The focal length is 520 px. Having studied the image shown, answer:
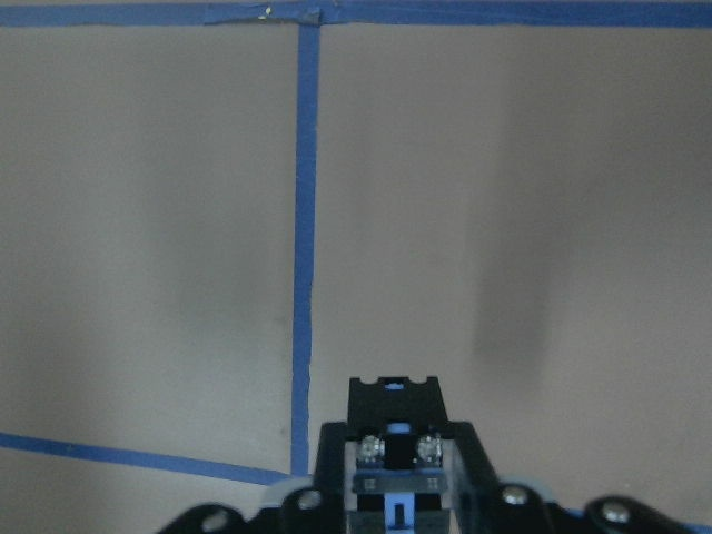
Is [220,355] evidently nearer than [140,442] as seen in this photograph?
Yes

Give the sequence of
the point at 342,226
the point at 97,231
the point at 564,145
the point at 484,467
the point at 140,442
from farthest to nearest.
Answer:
the point at 140,442 → the point at 97,231 → the point at 342,226 → the point at 564,145 → the point at 484,467

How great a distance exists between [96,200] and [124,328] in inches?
2.75

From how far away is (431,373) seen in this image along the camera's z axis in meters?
0.258

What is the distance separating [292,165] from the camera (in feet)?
0.809

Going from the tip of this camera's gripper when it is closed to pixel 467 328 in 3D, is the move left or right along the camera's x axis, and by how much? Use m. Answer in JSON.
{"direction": "right", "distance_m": 0.041}

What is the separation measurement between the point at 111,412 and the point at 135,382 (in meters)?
0.026

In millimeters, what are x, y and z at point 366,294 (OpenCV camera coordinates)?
(4, 13, 255)

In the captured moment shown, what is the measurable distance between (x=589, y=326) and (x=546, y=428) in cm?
5.6

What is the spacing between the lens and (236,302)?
0.876 feet

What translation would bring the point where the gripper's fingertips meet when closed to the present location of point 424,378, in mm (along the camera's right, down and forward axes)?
(21, -3, 99)

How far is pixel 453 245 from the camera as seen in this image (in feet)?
0.796

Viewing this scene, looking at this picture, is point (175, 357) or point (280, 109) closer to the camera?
point (280, 109)

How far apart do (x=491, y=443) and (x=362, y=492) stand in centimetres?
14.0

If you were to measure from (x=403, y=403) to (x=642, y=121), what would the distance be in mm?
162

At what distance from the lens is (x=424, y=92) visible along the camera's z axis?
230 mm

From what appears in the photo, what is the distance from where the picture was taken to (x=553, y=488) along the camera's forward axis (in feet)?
0.856

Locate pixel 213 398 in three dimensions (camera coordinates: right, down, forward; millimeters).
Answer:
(-79, 71, 282)

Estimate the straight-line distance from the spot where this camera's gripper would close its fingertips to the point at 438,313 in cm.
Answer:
10.1

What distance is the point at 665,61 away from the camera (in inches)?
8.34

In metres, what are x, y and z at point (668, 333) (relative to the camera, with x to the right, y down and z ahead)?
(0.142, 0.029, 0.235)

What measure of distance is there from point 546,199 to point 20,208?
0.269 m

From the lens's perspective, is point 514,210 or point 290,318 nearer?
point 514,210

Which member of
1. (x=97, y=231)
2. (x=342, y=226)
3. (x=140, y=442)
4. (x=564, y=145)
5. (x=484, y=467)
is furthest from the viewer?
(x=140, y=442)

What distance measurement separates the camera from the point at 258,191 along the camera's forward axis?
252 millimetres

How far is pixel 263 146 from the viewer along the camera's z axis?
0.247 m

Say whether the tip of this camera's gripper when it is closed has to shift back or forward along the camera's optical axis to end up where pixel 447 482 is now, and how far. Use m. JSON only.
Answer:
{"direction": "back", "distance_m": 0.020}
